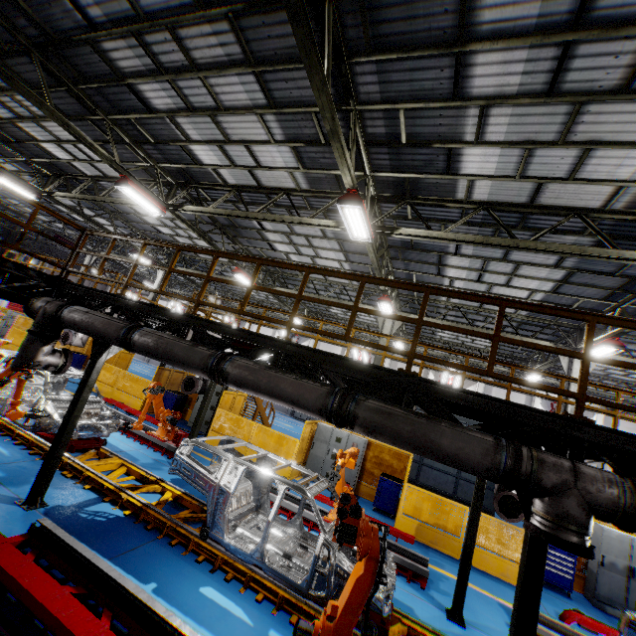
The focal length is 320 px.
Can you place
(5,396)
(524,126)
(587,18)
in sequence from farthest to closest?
(5,396) → (524,126) → (587,18)

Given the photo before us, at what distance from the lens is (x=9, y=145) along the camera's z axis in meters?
13.0

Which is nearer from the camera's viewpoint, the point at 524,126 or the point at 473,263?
the point at 524,126

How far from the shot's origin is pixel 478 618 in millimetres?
6852

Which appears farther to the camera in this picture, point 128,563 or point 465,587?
point 465,587

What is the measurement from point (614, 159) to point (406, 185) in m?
3.94

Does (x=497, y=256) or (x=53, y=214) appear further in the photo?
(x=497, y=256)

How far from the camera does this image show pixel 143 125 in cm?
921

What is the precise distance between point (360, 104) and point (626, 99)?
167 inches

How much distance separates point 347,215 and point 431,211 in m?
2.82

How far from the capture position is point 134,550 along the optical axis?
5.59 metres

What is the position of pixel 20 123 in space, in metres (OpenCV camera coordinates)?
(-10.54, -6.88, 11.26)

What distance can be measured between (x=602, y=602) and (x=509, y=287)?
9.86 m

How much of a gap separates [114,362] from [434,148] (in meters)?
18.4

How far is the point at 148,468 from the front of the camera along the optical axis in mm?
9102

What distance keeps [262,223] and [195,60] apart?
21.6 feet

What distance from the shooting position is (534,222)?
8102mm

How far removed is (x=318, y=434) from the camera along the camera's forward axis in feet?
43.5

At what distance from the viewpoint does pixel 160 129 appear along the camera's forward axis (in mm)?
9148

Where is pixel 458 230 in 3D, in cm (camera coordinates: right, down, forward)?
(415, -260, 939)

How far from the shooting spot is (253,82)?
6672mm

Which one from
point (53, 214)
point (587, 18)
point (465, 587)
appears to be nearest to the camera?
point (587, 18)

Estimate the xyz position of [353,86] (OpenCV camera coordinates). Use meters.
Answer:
(0.67, -4.40, 6.05)
